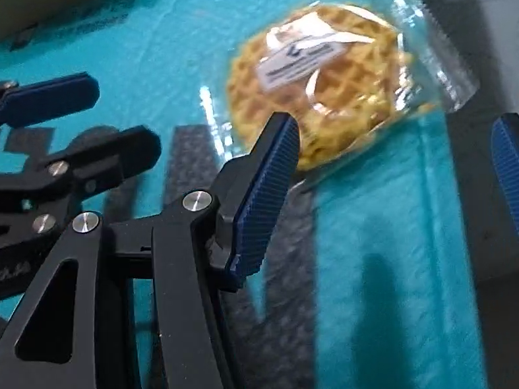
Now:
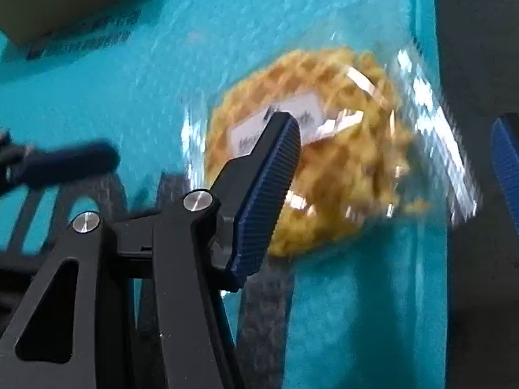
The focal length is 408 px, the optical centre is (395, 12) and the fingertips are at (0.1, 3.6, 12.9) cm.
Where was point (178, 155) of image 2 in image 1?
[192, 108]
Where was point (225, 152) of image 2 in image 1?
[251, 87]
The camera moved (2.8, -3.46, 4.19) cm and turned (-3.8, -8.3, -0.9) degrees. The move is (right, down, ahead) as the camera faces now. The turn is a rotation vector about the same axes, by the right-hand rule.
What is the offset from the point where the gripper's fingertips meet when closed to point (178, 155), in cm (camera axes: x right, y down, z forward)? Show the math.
Match in image 1: (192, 108)
Lens distortion: too large to triangulate
Estimated depth: about 17.9 cm
Right of the camera: about -11.2 cm
Down from the camera: about 7.4 cm
From the fingertips = (right, down, depth) - fingertips = (-11.2, 7.4, 17.9) - (0.1, 3.6, 12.9) = (-11.3, 3.8, 5.0) cm
Between the fingers? no
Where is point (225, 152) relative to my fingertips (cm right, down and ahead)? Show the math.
Match in image 1: (251, 87)
Lens distortion: too large to triangulate
Estimated depth: about 14.3 cm
Right of the camera: about -6.7 cm
Down from the camera: about 5.5 cm
From the fingertips = (right, down, depth) - fingertips = (-6.7, 5.5, 14.3) - (0.1, 3.6, 12.9) = (-6.8, 1.9, 1.4) cm
Between the fingers? no
